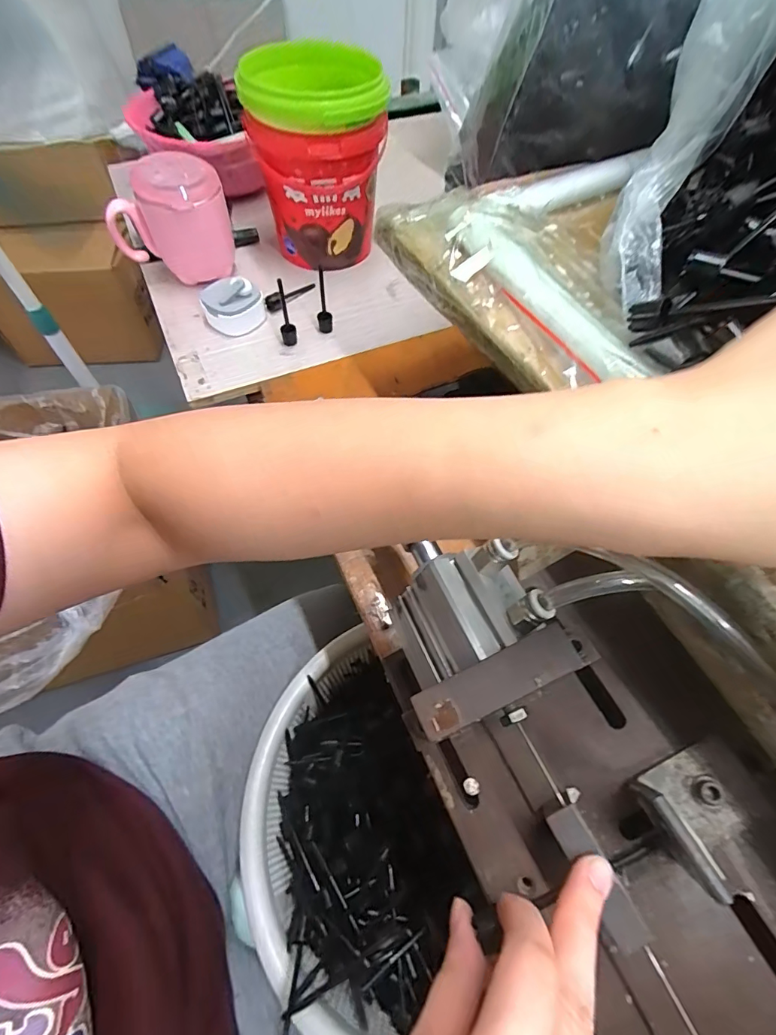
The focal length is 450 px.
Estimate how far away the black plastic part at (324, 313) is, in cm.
42.9
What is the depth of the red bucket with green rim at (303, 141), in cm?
46.8
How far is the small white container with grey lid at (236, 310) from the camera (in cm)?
43.8
